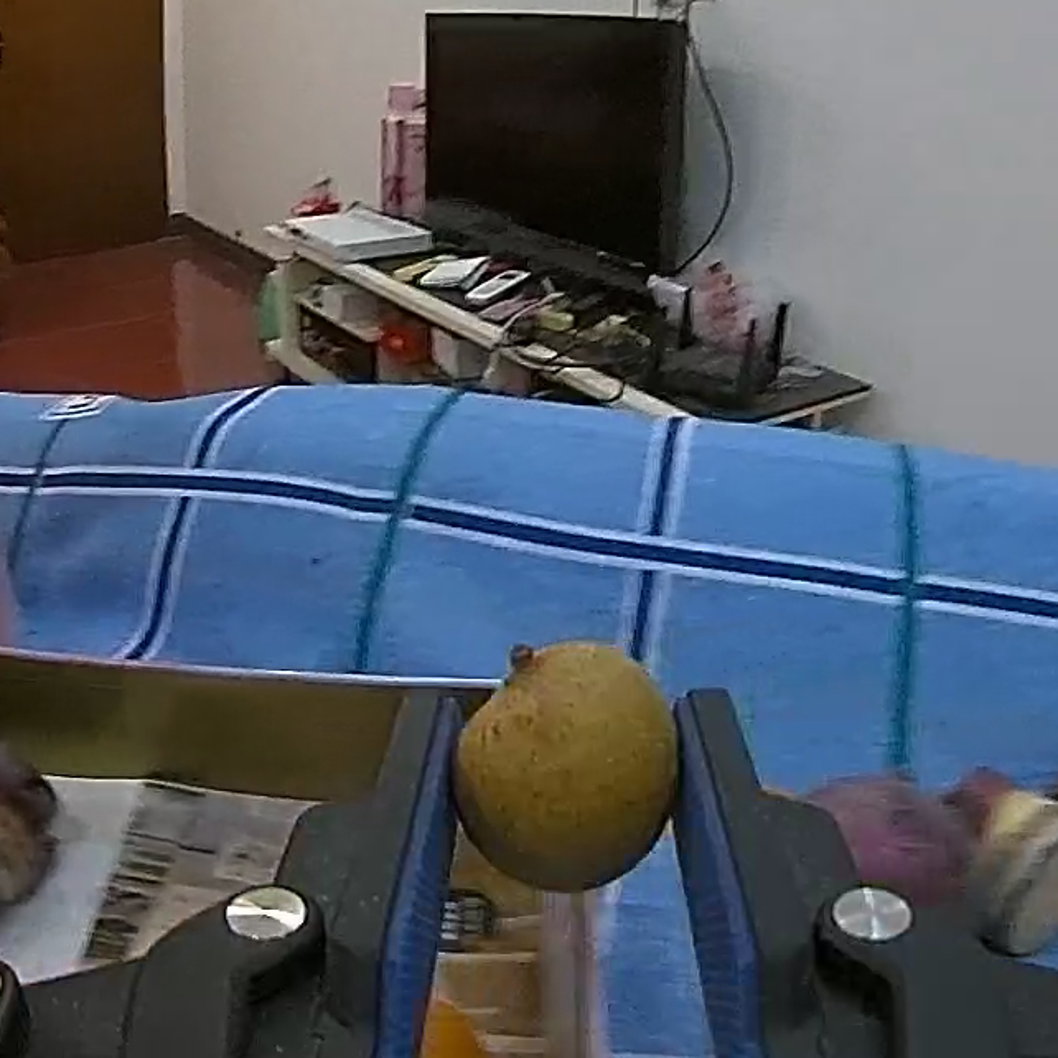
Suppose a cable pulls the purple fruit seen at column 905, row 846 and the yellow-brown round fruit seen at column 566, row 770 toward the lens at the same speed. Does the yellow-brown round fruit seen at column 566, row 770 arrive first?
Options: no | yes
yes
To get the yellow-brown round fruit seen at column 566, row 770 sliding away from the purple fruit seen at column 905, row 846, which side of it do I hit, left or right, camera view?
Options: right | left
right
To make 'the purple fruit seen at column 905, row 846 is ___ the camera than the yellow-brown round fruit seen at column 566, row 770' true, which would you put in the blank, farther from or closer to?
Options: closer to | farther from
farther from
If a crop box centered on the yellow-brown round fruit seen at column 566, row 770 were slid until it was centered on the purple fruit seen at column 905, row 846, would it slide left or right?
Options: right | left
right
